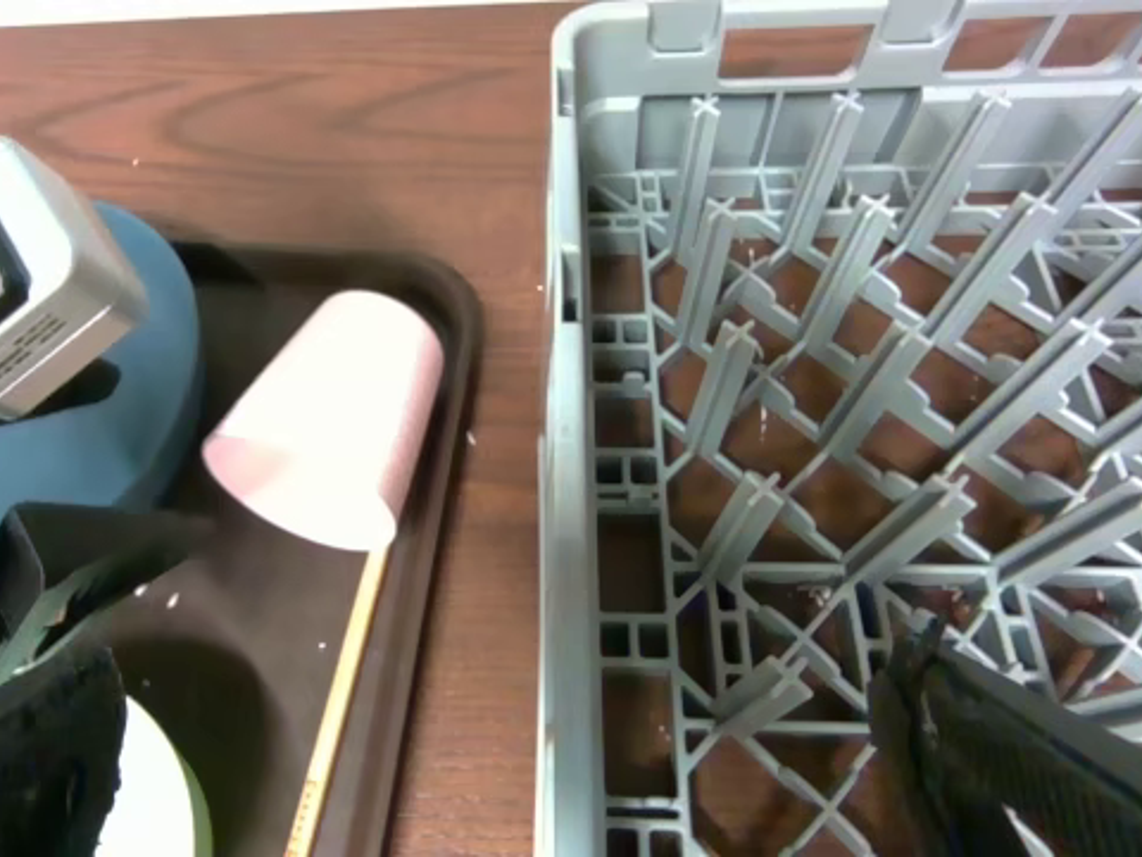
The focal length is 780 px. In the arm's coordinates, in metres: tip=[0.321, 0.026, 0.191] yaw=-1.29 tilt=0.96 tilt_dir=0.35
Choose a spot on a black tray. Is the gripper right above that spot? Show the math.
Black tray: pixel (224, 665)
Spot straight below the gripper: (538, 818)
Error right in the image: about -0.118 m
Error up in the image: about 0.052 m
Image right, in the arm's axes = (cos(yaw), sin(yaw)) = (cos(-1.29), sin(-1.29)) = (0.277, -0.961)
Image up, in the arm's axes = (-sin(yaw), cos(yaw)) = (0.961, 0.277)
Move = error right * image right + error up * image up = -0.118 * (0.277, -0.961) + 0.052 * (0.961, 0.277) = (0.017, 0.128) m
Goal = tip + move = (0.321, 0.026) + (0.017, 0.128) = (0.338, 0.154) m
Length of the move = sqrt(0.017^2 + 0.128^2) = 0.129 m
Lined up (within 0.02 m)? 0.129 >= 0.02, so no
